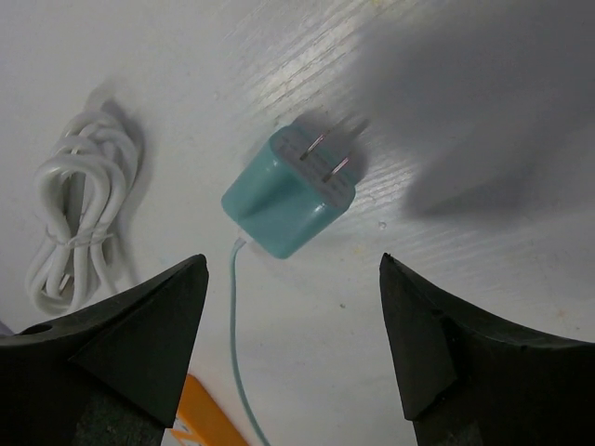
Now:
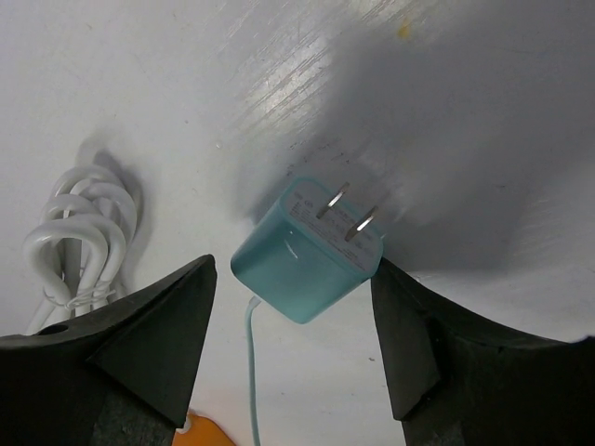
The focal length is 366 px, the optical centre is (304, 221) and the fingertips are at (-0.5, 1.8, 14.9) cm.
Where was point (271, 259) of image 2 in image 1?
[257, 196]
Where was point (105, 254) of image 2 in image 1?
[106, 195]
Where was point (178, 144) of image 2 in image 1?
[180, 94]
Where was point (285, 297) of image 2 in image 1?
[268, 233]
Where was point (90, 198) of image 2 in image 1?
[96, 141]
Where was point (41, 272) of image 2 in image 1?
[48, 206]
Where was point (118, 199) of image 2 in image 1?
[122, 145]
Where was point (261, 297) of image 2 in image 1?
[247, 233]
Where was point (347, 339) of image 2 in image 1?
[321, 284]
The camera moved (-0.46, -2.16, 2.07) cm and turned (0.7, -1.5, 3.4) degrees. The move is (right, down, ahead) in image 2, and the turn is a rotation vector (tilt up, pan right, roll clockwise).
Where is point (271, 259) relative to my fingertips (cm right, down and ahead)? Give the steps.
Match in image 1: (257, 196)
Lens distortion: small
Without the rotation = (257, 196) rotated by (-0.7, 1.5, -3.4) degrees = (265, 203)
Shift in y = 203 − 259 = -56 px
Pixels from centre = 203 − 221 = -18 px
Depth = (focal length × move down − pixels from centre × move ahead) / shift = (366 × (-2.16) − (-18) × 2.07) / (-56) = (-790.56 − (-37.26)) / (-56) = -753.3 / (-56) = 13.5 cm
Right of the camera = (x − centre x) × depth / focal length = (271 − 304) × 13.5 / 366 = -1.2 cm
Down from the camera = (y − centre y) × depth / focal length = (259 − 221) × 13.5 / 366 = 1.4 cm
From the fingertips = (right, down, depth) − fingertips = (-1.2, 1.4, 13.5) − (-0.5, 1.8, 14.9) = (-0.7, -0.4, -1.4) cm
Between the fingers? maybe
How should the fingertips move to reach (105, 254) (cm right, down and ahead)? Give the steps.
Match in image 1: (106, 195)
Lens distortion: small
Without the rotation = (106, 195) rotated by (-0.7, 1.5, -3.4) degrees = (117, 211)
Shift in y = 211 − 254 = -43 px
Pixels from centre = 211 − 221 = -10 px
Depth = (focal length × move down − pixels from centre × move ahead) / shift = (366 × (-2.16) − (-10) × 2.07) / (-43) = (-790.56 − (-20.7)) / (-43) = -769.86 / (-43) = 17.9 cm
Right of the camera = (x − centre x) × depth / focal length = (105 − 304) × 17.9 / 366 = -9.7 cm
Down from the camera = (y − centre y) × depth / focal length = (254 − 221) × 17.9 / 366 = 1.6 cm
From the fingertips = (right, down, depth) − fingertips = (-9.7, 1.6, 17.9) − (-0.5, 1.8, 14.9) = (-9.2, -0.2, 3.0) cm
Between the fingers? no
